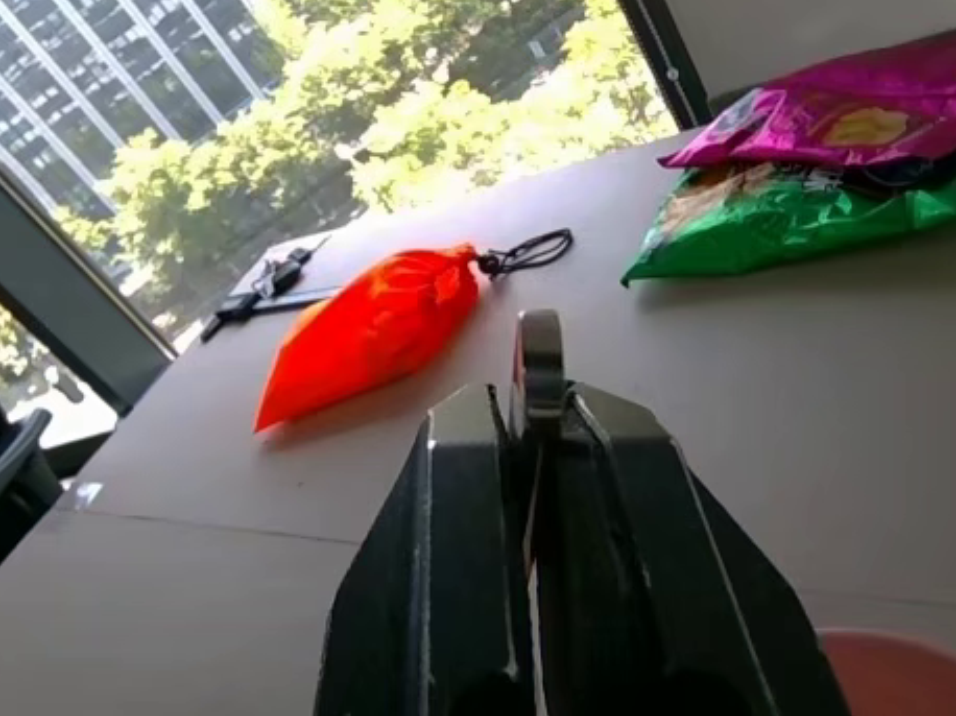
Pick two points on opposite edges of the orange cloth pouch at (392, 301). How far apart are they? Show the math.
Real size ≈ 8.1 cm
Edge pixels: (370, 267), (431, 360)
Size in the image = sqrt((431 - 370)^2 + (360 - 267)^2) = 111 px
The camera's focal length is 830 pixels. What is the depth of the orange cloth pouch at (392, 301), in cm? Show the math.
Depth = focal length * real size / size in the image = 830 * 8.1 / 111 = 60.6 cm
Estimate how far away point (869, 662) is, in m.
0.248
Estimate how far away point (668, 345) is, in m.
0.485
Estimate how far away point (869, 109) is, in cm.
47.1
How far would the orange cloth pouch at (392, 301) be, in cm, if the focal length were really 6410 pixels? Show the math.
Depth = focal length * real size / size in the image = 6410 * 8.1 / 111 = 467.8 cm
